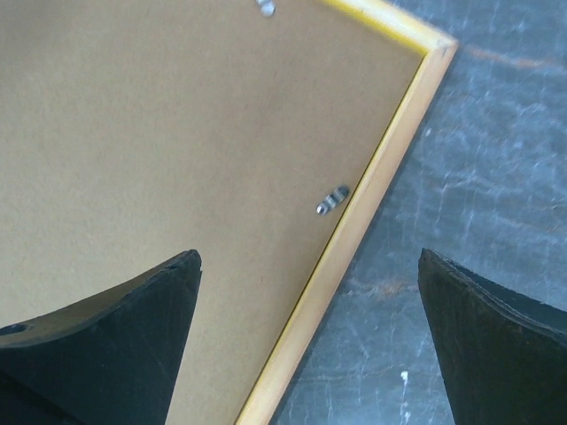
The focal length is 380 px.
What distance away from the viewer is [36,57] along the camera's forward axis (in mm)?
236

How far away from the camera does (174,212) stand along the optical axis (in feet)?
0.752

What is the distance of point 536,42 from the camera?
248 millimetres

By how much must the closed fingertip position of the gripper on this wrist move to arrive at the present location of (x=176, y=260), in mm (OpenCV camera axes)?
(-46, -1, -17)

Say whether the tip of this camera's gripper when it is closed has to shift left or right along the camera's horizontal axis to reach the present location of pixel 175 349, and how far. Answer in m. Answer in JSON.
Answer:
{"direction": "left", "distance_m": 0.044}

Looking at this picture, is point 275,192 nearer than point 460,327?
No

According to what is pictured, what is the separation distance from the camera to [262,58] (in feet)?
0.796

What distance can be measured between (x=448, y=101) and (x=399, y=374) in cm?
18.0

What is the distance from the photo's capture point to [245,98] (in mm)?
241

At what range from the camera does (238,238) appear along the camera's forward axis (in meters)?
0.229

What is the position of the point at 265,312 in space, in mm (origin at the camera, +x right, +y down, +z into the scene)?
(-10, 59, 227)

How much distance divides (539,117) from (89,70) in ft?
0.950

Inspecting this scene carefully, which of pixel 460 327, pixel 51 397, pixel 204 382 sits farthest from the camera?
pixel 204 382

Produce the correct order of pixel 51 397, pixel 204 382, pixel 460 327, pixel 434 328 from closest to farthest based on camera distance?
pixel 51 397 < pixel 460 327 < pixel 434 328 < pixel 204 382

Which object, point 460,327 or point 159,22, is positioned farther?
point 159,22

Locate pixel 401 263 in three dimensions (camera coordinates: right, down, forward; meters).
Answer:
(0.076, 0.032, 0.239)

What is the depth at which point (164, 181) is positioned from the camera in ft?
0.759

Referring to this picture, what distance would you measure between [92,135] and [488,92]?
0.826 ft

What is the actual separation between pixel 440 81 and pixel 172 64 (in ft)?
0.566

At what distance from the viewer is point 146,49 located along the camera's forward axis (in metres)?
0.241

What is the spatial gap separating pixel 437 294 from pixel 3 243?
23.3 centimetres

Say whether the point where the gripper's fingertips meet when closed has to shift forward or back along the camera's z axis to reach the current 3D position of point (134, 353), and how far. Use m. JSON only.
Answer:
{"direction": "back", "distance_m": 0.052}

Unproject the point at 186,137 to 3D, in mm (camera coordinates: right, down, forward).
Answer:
(-58, -45, 236)

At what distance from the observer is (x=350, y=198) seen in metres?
0.232

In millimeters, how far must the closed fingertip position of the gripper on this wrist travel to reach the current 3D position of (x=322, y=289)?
78

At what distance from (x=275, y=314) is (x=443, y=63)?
18.9 centimetres

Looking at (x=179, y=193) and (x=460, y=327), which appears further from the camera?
(x=179, y=193)
